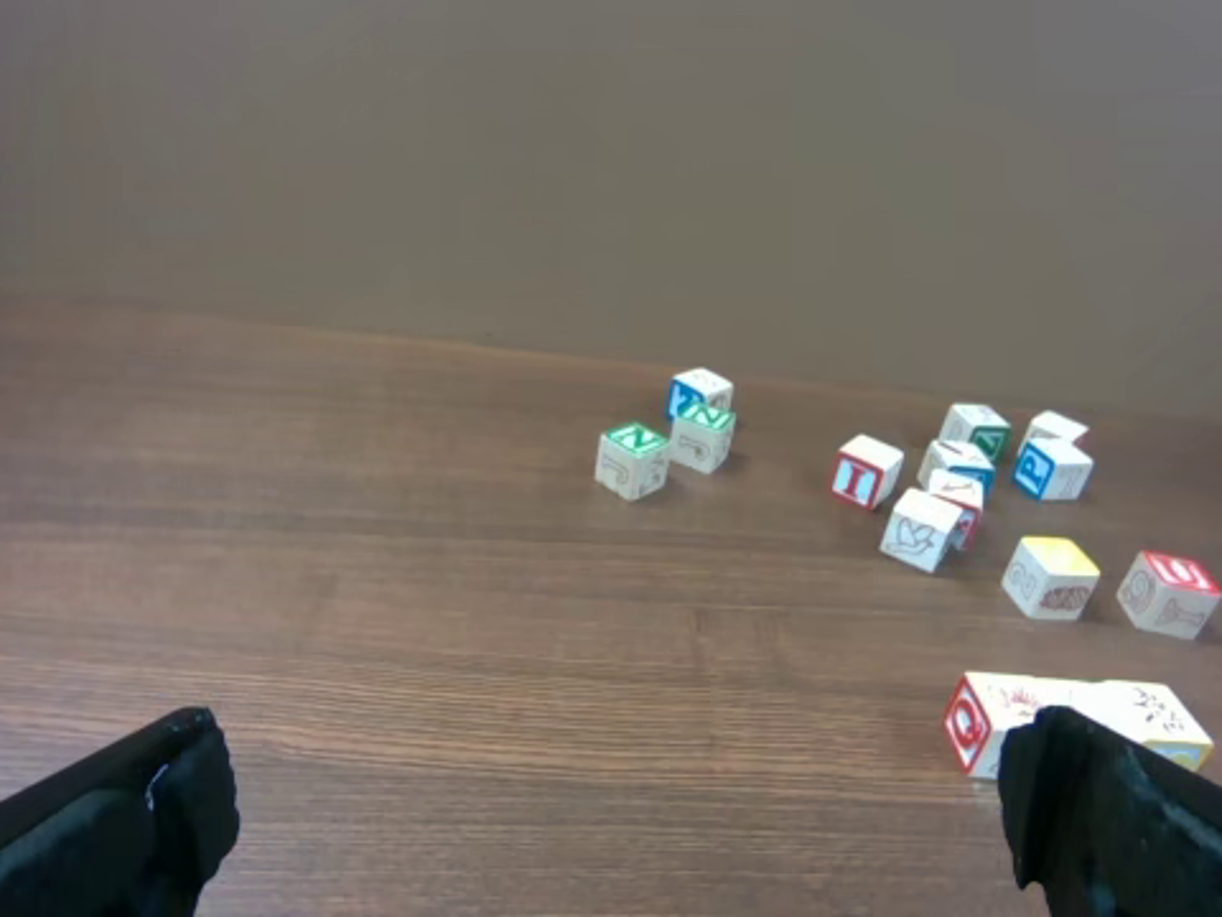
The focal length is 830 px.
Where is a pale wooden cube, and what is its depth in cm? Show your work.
Pixel: (1169, 594)
Endpoints: (1160, 633), (1178, 559)
Size in the image = sqrt((1178 - 1160)**2 + (633 - 559)**2) = 76 px
Real size ~ 3.9 cm
Distance = focal length * real size / size in the image = 830 * 3.9 / 76 = 42.6 cm
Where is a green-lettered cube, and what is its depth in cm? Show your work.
Pixel: (632, 459)
Endpoints: (632, 424), (632, 497)
Size in the image = 497 - 424 = 73 px
Real size ~ 4.2 cm
Distance = focal length * real size / size in the image = 830 * 4.2 / 73 = 47.8 cm
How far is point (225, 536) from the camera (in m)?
0.39
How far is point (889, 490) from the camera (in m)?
0.50
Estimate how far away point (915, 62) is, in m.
0.53
